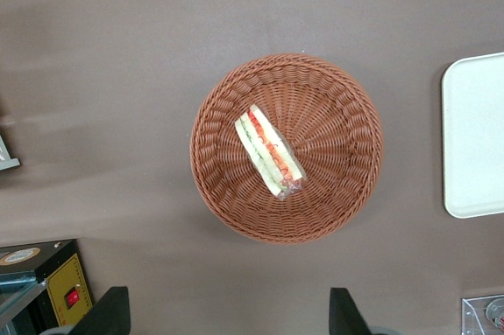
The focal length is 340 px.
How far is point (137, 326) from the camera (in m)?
0.665
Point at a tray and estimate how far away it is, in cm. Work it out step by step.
Position in the image: (487, 89)
Edges: (488, 55), (488, 213)
Size in the image = 213 - 55 = 158 px
Physical size: about 26.3 cm
Depth = focal length * physical size / size in the image = 340 * 26.3 / 158 = 56.6 cm
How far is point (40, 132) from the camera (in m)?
0.569
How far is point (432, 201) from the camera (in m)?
0.589
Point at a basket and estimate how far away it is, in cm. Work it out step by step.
Position in the image: (322, 111)
Edges: (190, 148), (382, 148)
Size in the image = 382 - 190 = 192 px
Physical size: about 29.0 cm
Depth = focal length * physical size / size in the image = 340 * 29.0 / 192 = 51.4 cm
